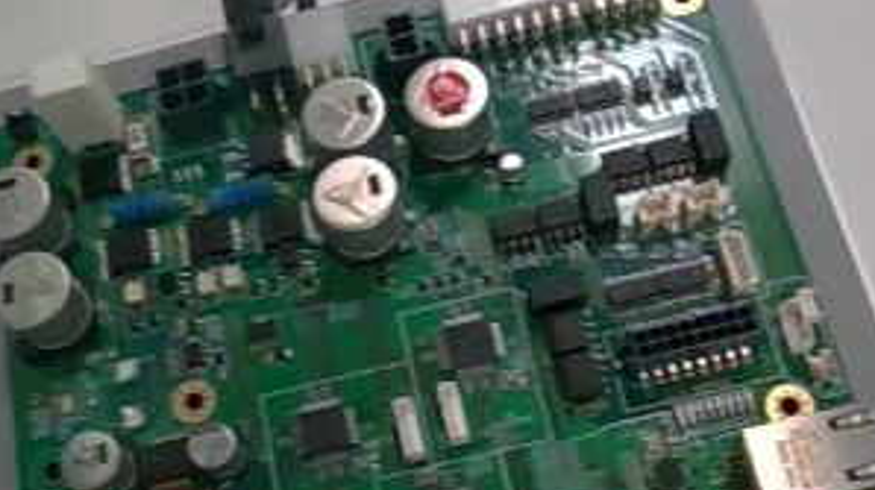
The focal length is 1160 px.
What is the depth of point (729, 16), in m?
0.261
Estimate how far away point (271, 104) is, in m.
0.267
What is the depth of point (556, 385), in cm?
23.8
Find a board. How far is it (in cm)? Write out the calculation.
Position in the image: (656, 374)
Endpoints: (12, 412), (802, 243)
Apparent span = √((802 - 12)² + (412 - 243)²) = 808 px
Physical span ≈ 17.3 cm
Distance = focal length × physical span / apparent span = 1160 × 17.3 / 808 = 24.8 cm
